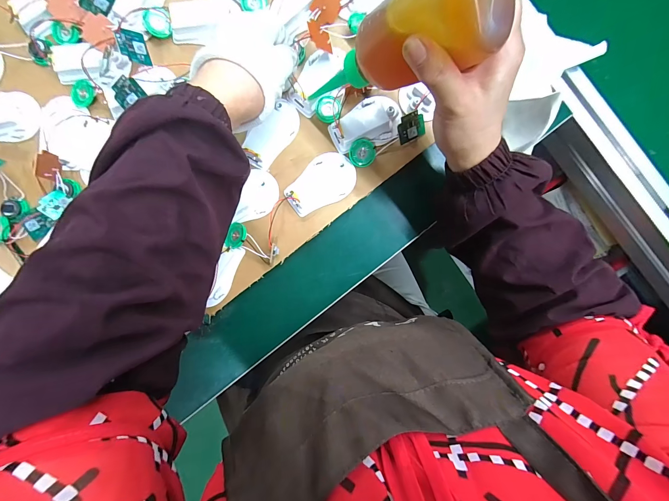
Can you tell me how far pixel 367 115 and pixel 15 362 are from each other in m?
0.325

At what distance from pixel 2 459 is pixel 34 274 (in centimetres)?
8.6

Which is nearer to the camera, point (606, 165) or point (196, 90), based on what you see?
point (196, 90)

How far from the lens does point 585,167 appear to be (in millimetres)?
355

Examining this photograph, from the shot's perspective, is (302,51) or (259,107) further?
(302,51)

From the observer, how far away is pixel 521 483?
0.157 meters

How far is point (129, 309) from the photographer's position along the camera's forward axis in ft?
0.601

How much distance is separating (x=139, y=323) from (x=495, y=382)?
0.242 metres

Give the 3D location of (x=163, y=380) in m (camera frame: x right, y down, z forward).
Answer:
(-0.128, 0.097, 0.216)

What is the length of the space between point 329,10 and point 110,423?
0.402 metres

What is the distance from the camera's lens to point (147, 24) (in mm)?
312

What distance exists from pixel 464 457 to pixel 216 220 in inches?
9.72

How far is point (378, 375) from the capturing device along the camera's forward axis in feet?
0.721

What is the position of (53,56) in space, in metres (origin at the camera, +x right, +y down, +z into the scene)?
(-0.296, -0.205, 0.304)

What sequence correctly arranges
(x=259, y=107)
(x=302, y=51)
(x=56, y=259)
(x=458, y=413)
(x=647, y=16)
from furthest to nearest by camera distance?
(x=647, y=16)
(x=302, y=51)
(x=259, y=107)
(x=458, y=413)
(x=56, y=259)

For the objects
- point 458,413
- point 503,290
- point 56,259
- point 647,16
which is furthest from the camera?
point 647,16

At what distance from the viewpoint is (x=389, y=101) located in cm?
31.5

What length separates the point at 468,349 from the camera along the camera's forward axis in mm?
235

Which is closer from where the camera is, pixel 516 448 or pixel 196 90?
pixel 516 448

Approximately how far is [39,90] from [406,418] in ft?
1.659

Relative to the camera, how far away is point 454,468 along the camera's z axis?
0.171 m

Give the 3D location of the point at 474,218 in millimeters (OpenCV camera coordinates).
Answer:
(121, -28, 250)

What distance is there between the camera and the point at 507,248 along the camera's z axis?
0.871 ft
